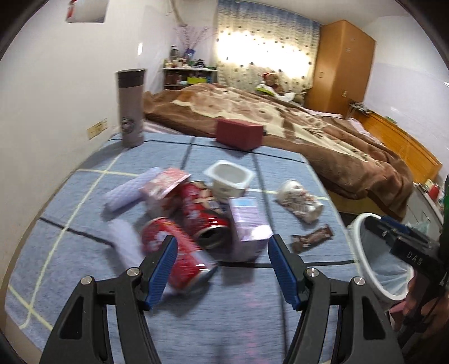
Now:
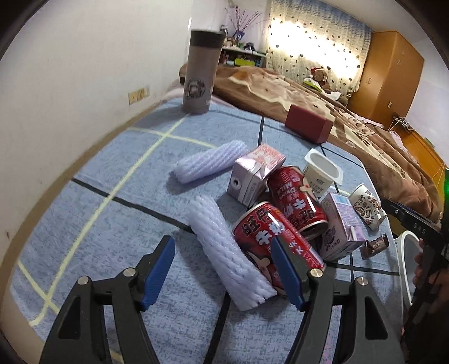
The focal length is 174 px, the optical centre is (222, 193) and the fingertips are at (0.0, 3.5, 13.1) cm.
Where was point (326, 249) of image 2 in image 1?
[234, 251]
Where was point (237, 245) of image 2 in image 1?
[141, 253]
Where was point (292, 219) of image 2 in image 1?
[187, 228]
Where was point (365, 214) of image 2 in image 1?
[297, 209]
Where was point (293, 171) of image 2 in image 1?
[191, 186]
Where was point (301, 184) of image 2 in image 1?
[200, 196]
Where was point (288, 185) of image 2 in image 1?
[186, 200]
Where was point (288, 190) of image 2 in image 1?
[185, 204]
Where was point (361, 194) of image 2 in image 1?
[287, 191]
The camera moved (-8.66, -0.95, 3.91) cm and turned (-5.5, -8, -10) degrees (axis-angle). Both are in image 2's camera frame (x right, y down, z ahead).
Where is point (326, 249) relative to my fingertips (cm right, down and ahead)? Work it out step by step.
In image 1: (234, 251)
Lens distortion: too large to triangulate
Depth ≈ 16.4 cm
Right of the camera ≈ 11.9 cm
Down from the camera ≈ 6.4 cm
Offset = (right, down, depth) − fingertips = (11.9, 6.4, 16.4) − (0.0, 3.5, 13.1) = (11.9, 2.9, 3.3) cm
Between the fingers? no
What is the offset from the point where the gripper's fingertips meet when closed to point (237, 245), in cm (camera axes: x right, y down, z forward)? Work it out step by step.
In image 1: (141, 253)
Lens distortion: too large to triangulate
Depth ≈ 14.5 cm
Right of the camera ≈ 1.3 cm
Down from the camera ≈ 4.5 cm
Offset = (right, down, depth) − fingertips = (1.3, 4.5, 14.5) − (0.0, 3.5, 13.1) = (1.3, 1.0, 1.4) cm
Between the fingers? maybe
